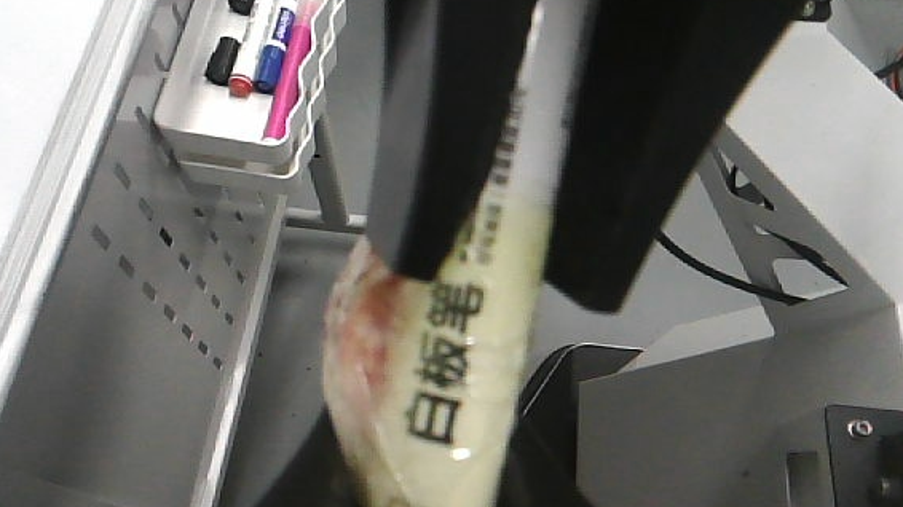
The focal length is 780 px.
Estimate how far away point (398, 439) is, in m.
0.09
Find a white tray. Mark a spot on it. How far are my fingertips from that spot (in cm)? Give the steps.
Where the fingertips would meet: at (417, 448), depth ≈ 11.6 cm
White tray: at (212, 128), depth ≈ 50.6 cm
Forward = object depth - fingertip depth = 50.6 - 11.6 = 39.0 cm
Right of the fingertips ≈ -13.3 cm
Down from the fingertips ≈ -9.5 cm
Distance = sqrt(forward^2 + right^2 + down^2) = sqrt(39.0^2 + (-13.3)^2 + (-9.5)^2) = 42.3 cm
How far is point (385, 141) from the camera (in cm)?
8.8
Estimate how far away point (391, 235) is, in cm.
8.6
